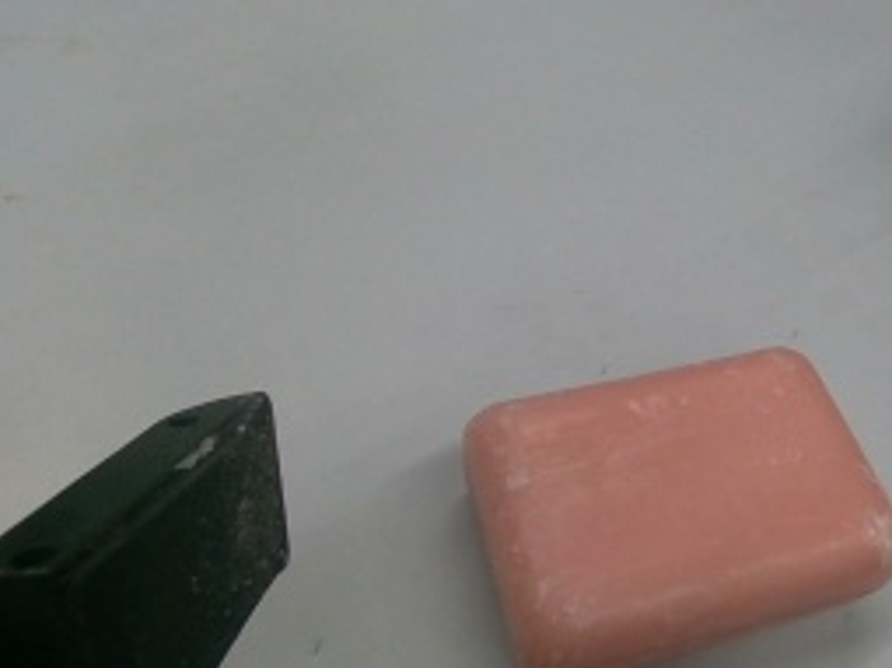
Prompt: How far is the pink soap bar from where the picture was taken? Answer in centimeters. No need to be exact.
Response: 14 cm

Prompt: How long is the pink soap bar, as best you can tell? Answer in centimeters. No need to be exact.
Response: 8 cm

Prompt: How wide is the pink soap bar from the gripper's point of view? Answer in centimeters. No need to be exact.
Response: 5 cm

